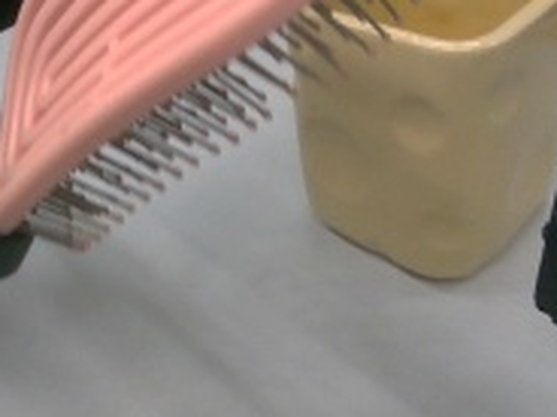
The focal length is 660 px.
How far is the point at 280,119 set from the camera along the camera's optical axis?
1.190 feet

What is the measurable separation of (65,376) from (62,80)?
0.158 metres

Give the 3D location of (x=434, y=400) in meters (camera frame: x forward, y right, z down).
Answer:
(0.238, 0.051, 0.065)

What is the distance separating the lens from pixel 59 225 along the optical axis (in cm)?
16.5

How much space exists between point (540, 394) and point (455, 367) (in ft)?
0.088

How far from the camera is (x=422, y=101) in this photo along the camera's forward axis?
0.209 meters

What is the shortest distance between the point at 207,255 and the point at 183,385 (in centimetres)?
6.4

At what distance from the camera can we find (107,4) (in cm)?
13.6

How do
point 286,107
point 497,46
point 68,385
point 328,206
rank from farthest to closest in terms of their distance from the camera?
1. point 286,107
2. point 328,206
3. point 68,385
4. point 497,46

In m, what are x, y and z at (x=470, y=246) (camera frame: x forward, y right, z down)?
(0.252, 0.068, 0.013)

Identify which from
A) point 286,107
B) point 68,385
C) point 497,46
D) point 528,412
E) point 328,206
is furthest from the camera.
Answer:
point 286,107

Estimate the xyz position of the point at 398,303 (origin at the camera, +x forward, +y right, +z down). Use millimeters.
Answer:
(268, 45, 36)

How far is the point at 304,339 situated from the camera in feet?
0.851

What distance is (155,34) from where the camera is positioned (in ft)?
0.389

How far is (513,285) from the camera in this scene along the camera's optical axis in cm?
26.9

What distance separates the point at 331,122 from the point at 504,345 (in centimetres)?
10.0

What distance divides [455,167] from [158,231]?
145mm

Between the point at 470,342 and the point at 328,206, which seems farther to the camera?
the point at 328,206

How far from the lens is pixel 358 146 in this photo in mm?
240

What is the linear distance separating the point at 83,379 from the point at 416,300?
0.437 ft

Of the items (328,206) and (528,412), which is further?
(328,206)

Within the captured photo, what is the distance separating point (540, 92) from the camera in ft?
0.749
